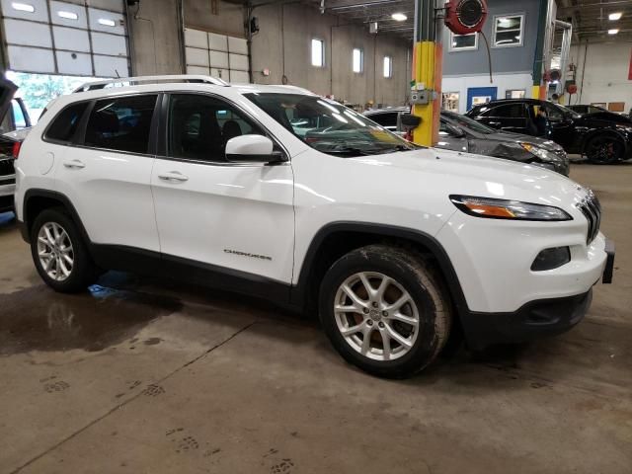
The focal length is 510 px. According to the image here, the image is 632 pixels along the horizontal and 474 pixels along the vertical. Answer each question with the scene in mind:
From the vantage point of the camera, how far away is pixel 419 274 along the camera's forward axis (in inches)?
96.3

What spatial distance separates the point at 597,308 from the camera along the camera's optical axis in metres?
3.66

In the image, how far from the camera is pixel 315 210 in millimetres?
2660

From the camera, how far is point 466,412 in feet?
7.89

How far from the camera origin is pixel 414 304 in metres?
2.49

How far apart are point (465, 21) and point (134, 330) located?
507 cm

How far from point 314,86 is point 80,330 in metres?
20.4

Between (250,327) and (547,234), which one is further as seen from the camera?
(250,327)

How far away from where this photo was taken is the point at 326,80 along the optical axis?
2317 cm

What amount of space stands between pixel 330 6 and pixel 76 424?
68.8 feet

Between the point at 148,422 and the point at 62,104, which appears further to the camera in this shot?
the point at 62,104

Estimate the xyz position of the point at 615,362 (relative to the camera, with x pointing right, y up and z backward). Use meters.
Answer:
(1.69, -0.71, -2.87)

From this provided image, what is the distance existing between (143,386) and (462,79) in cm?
1824

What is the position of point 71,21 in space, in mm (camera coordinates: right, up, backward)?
(-6257, 5524, -12984)

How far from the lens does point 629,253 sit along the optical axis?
4992 millimetres

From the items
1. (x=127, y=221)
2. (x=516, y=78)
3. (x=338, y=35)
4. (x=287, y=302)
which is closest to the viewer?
(x=287, y=302)

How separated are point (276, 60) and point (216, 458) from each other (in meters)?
19.5

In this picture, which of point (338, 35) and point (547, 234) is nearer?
point (547, 234)

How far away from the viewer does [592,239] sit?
2689mm

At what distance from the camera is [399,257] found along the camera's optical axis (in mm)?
2512

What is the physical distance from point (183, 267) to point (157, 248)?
9.5 inches

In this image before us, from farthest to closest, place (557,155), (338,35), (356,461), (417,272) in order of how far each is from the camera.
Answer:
(338,35) → (557,155) → (417,272) → (356,461)

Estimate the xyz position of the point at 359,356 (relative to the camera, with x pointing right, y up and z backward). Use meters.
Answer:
(0.23, -0.64, -2.71)
